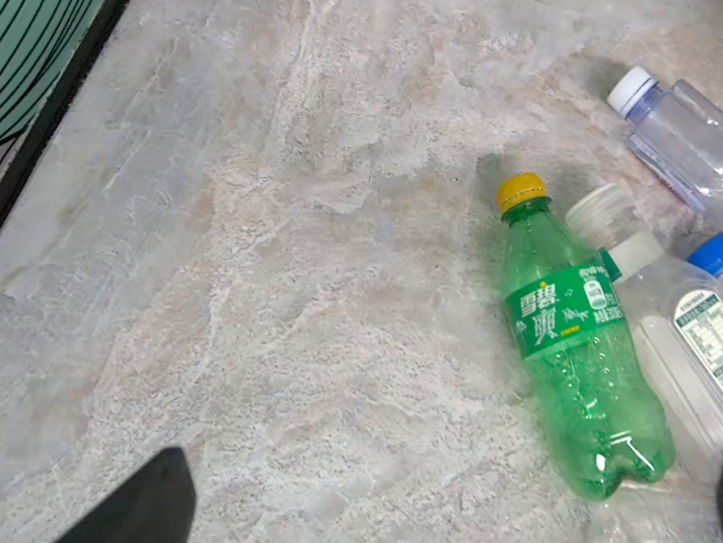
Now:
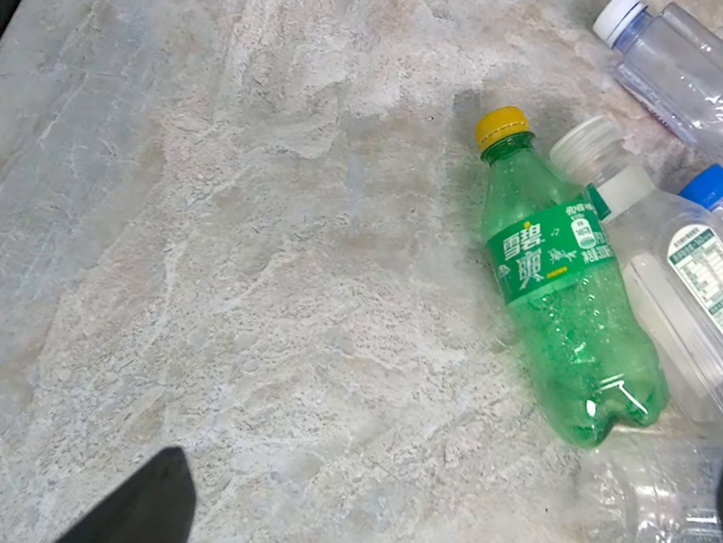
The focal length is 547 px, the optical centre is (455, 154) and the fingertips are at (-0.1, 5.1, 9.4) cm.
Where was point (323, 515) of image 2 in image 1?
out of view
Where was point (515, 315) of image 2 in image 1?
[531, 369]
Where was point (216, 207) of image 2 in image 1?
[257, 256]
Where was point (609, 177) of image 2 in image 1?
[621, 241]
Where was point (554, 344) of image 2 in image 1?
[566, 399]
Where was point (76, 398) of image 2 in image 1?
[125, 430]
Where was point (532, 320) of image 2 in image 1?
[546, 375]
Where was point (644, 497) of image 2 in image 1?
out of view
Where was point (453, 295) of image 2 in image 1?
[472, 348]
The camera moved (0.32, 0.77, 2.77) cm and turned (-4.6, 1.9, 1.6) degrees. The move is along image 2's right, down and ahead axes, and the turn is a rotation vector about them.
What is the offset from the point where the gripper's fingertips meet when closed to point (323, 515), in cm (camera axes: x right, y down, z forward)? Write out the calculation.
In image 1: out of view, so can't triangulate
Estimated depth ≈ 25.6 cm
Right of the camera ≈ -6.2 cm
Down from the camera ≈ 15.8 cm
From the fingertips = (right, down, depth) - fingertips = (-6.2, 15.8, 25.6) - (-0.1, 5.1, 9.4) = (-6.1, 10.7, 16.2) cm
Between the fingers? no
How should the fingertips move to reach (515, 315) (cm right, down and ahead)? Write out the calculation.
In image 1: (531, 369)
Lens distortion: small
Corrected for the turn = (531, 369) rotated by (4.6, -1.9, -1.6) degrees = (516, 317)
Disparity in y = 317 - 315 = 2 px, too small to triangulate
Estimated depth ≈ 27.3 cm
Right of the camera ≈ 3.0 cm
Down from the camera ≈ 7.5 cm
From the fingertips = (right, down, depth) - fingertips = (3.0, 7.5, 27.3) - (-0.1, 5.1, 9.4) = (3.1, 2.4, 17.9) cm
Between the fingers? no
